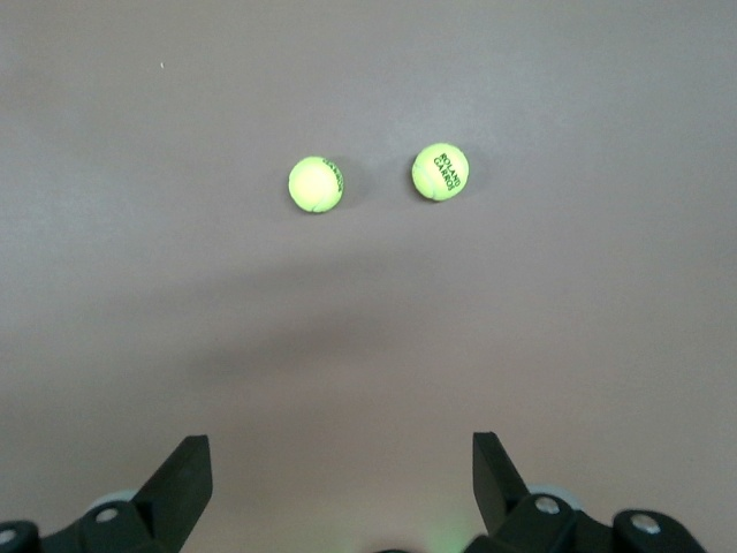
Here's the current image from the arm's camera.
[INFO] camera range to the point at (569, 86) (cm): 56
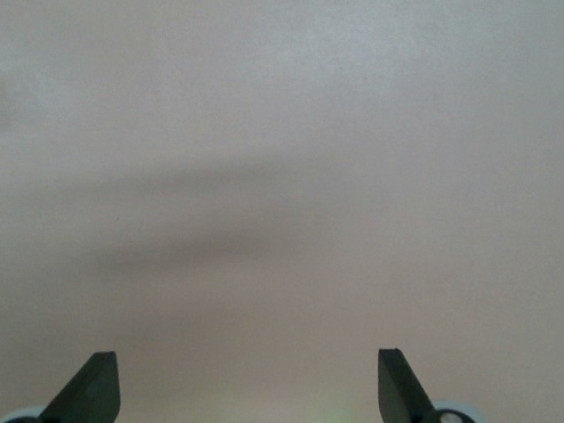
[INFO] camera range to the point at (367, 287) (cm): 65
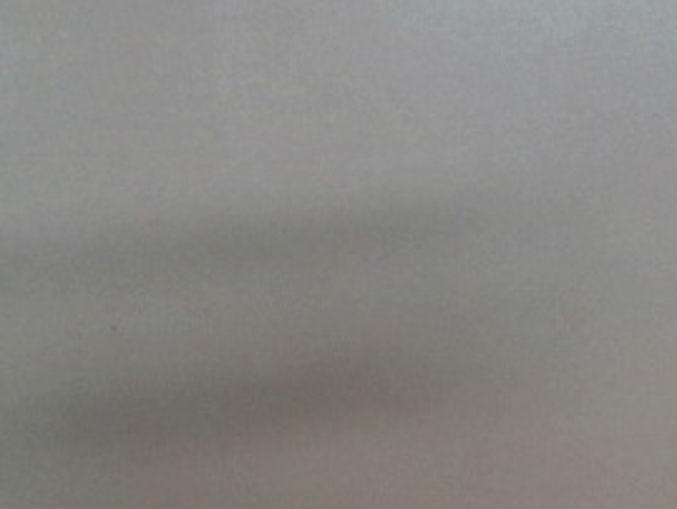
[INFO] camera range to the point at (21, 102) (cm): 63
